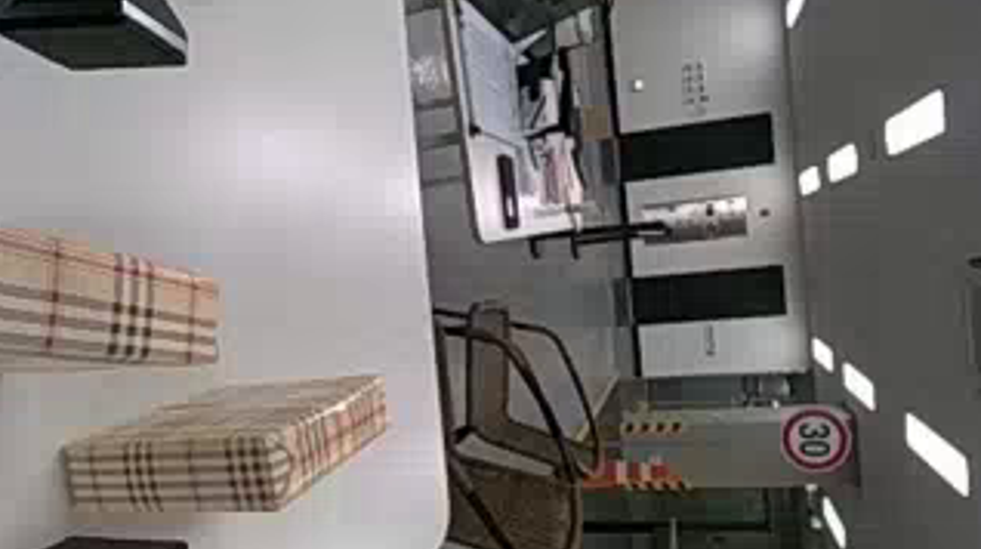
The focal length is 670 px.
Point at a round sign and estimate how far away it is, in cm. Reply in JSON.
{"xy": [815, 430], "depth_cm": 448.2}
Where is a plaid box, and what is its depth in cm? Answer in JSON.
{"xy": [235, 448], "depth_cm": 25.8}
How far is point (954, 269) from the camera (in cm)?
424.6
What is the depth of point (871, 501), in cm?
669.3
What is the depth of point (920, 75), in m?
4.575
